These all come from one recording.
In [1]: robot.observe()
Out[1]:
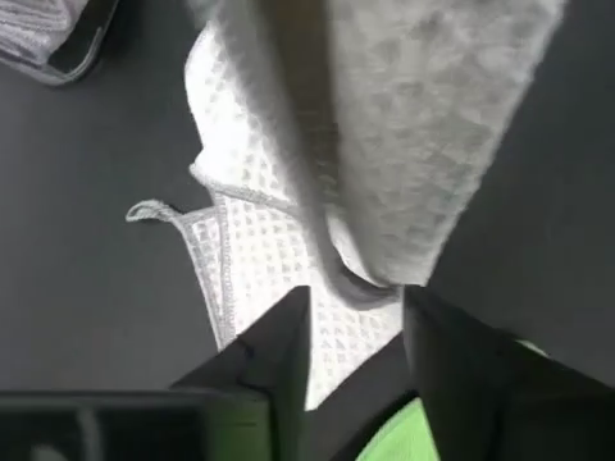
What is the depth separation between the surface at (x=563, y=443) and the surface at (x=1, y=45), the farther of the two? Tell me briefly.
7.5 inches behind.

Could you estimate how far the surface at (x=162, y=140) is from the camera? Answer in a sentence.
The camera is 9.6 inches from the surface at (x=162, y=140).

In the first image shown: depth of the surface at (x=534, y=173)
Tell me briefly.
8.5 inches or so.

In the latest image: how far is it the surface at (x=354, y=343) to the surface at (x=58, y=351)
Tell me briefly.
About 6.9 inches.

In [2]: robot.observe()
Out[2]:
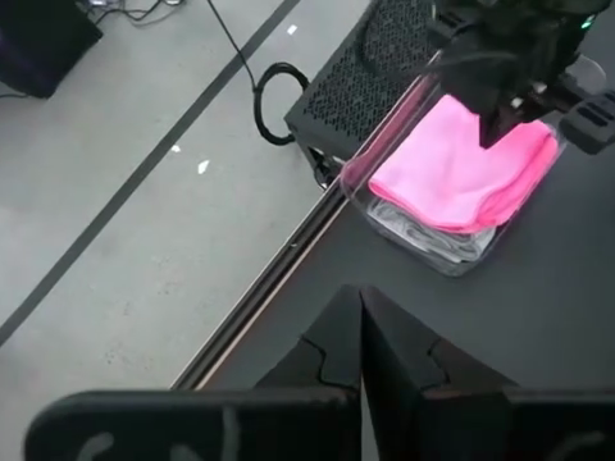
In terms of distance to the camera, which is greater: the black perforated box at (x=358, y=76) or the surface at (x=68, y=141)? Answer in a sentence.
The surface at (x=68, y=141) is farther.

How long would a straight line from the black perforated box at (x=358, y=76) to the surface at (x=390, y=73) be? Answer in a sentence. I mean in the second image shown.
My estimate is 2.9 inches.

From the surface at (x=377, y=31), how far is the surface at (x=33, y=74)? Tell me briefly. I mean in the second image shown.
Around 71.1 inches.

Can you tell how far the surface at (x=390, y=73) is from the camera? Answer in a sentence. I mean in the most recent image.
Its depth is about 36.4 inches.

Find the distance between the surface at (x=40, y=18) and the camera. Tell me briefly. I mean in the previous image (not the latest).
About 8.8 inches from the camera.

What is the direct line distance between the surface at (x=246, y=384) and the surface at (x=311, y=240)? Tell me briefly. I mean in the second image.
approx 7.6 inches

